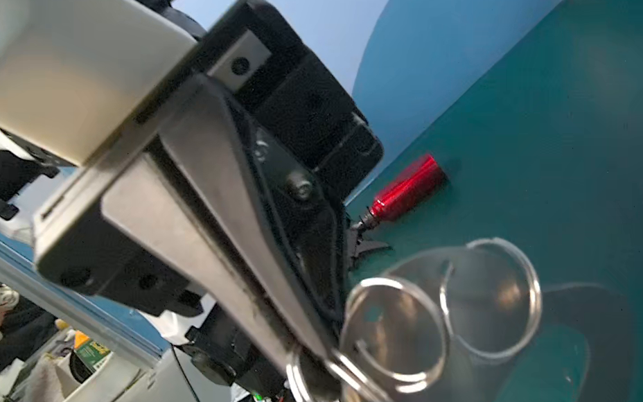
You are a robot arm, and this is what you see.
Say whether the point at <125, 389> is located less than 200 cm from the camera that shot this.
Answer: yes
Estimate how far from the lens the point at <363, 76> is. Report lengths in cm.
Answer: approx. 81.5 cm
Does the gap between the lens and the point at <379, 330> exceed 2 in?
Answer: yes
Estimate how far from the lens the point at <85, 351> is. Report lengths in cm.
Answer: approx. 90.6 cm
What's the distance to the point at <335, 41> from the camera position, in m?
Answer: approx. 0.791 m
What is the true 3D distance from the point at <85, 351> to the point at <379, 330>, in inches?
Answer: approx. 36.6 in
